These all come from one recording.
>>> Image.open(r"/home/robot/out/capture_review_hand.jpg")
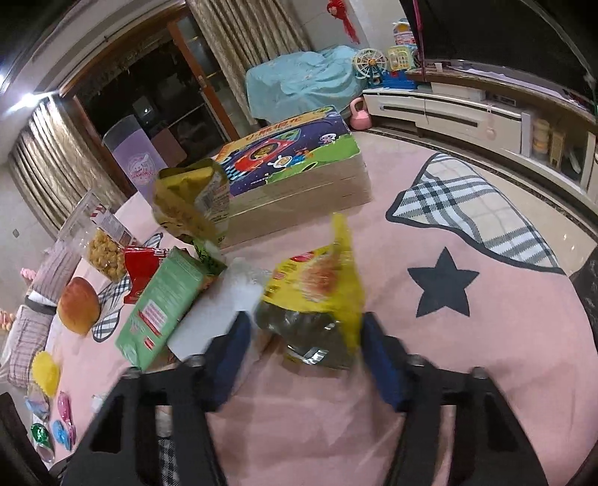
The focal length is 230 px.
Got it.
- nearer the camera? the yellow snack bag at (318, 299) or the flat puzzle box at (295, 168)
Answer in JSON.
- {"value": "yellow snack bag"}
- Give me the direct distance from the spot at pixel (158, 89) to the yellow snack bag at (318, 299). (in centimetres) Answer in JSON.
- {"value_cm": 360.7}
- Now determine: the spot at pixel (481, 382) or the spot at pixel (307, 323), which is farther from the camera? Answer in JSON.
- {"value": "spot at pixel (307, 323)"}
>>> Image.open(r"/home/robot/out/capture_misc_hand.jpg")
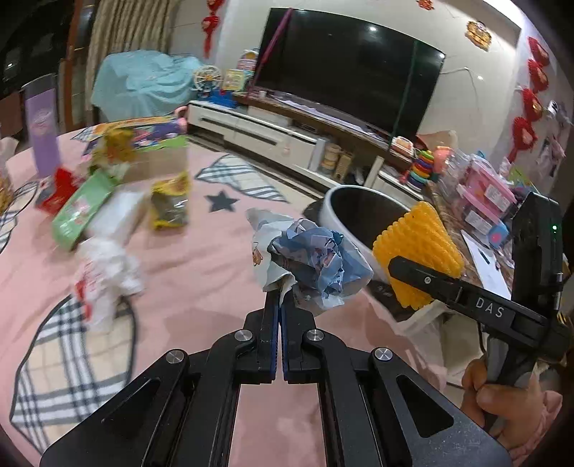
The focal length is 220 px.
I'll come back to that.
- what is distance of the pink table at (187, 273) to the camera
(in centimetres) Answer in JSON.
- {"value_cm": 19.1}
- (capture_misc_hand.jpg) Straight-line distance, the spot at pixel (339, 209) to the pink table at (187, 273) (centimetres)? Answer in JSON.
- {"value_cm": 26.3}
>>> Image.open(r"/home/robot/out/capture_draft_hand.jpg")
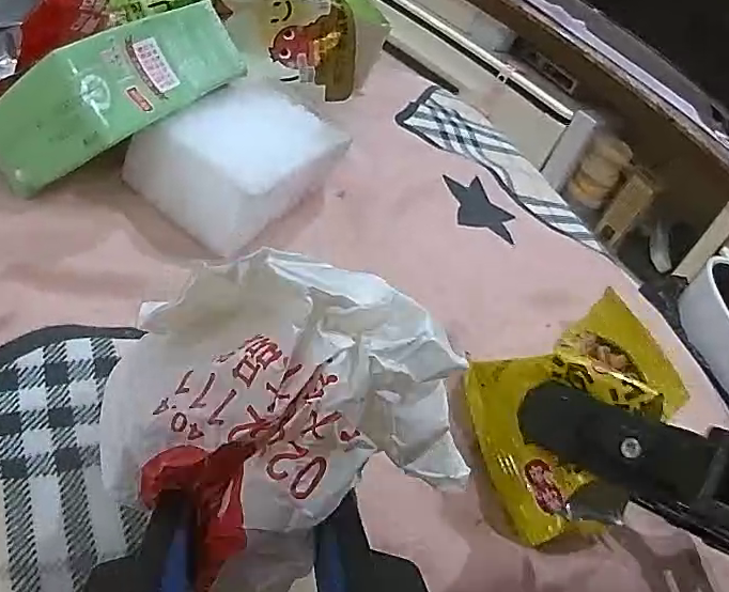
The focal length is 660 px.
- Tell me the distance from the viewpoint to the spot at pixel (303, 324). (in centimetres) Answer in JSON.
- {"value_cm": 10.4}
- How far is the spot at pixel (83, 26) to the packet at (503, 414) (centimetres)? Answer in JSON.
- {"value_cm": 18.1}
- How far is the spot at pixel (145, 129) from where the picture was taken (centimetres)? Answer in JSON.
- {"value_cm": 19.0}
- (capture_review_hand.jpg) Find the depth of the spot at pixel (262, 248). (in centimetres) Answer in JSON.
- {"value_cm": 19.4}
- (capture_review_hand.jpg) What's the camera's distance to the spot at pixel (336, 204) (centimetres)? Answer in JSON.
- {"value_cm": 18.5}
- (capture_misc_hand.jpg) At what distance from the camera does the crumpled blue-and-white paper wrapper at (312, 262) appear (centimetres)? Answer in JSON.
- {"value_cm": 12.3}
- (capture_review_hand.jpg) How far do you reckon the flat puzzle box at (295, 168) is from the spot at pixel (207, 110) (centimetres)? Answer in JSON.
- {"value_cm": 351.6}
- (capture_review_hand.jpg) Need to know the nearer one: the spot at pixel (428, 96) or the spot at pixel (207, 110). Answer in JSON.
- {"value": "spot at pixel (428, 96)"}
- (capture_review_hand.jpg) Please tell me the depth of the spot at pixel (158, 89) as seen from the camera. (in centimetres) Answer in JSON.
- {"value_cm": 202.9}
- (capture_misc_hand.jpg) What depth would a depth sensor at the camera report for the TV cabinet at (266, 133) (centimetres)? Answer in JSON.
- {"value_cm": 132.4}
